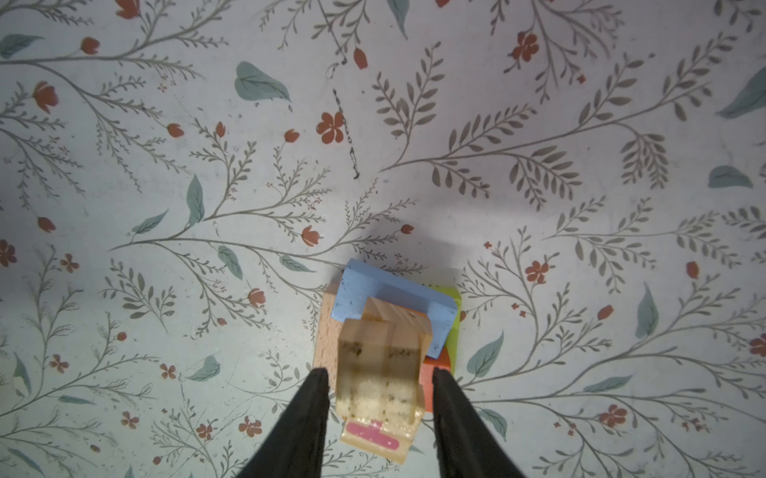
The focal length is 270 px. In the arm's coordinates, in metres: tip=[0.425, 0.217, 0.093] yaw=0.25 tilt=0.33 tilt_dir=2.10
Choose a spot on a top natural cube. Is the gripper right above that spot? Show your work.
Top natural cube: at (377, 363)
Where the gripper would land: (377, 384)
Error right in the image ≈ 0.000 m
Error up in the image ≈ 0.008 m
Image right, in the arm's axes = (cos(yaw), sin(yaw)) = (cos(0.25), sin(0.25)) = (0.969, 0.247)
Image up, in the arm's axes = (-sin(yaw), cos(yaw)) = (-0.247, 0.969)
Move = error right × image right + error up × image up = 0.000 × (0.969, 0.247) + 0.008 × (-0.247, 0.969) = (-0.002, 0.008) m
New position = tip + move = (0.425, 0.217) + (-0.002, 0.008) = (0.423, 0.225) m
Distance to move = √((-0.002)² + 0.008²) = 0.008 m
Lined up (within 0.02 m)? 0.008 < 0.02, so yes
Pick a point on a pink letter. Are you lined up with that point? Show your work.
Pink letter: at (373, 438)
Where the gripper would land: (377, 384)
Error right in the image ≈ -0.004 m
Error up in the image ≈ -0.036 m
Image right, in the arm's axes = (cos(yaw), sin(yaw)) = (cos(0.25), sin(0.25)) = (0.969, 0.247)
Image up, in the arm's axes = (-sin(yaw), cos(yaw)) = (-0.247, 0.969)
Move = error right × image right + error up × image up = -0.004 × (0.969, 0.247) + (-0.036) × (-0.247, 0.969) = (0.005, -0.036) m
New position = tip + move = (0.425, 0.217) + (0.005, -0.036) = (0.430, 0.181) m
Distance to move = √(0.005² + (-0.036)²) = 0.036 m
Lined up (within 0.02 m)? 0.036 ≥ 0.02, so no
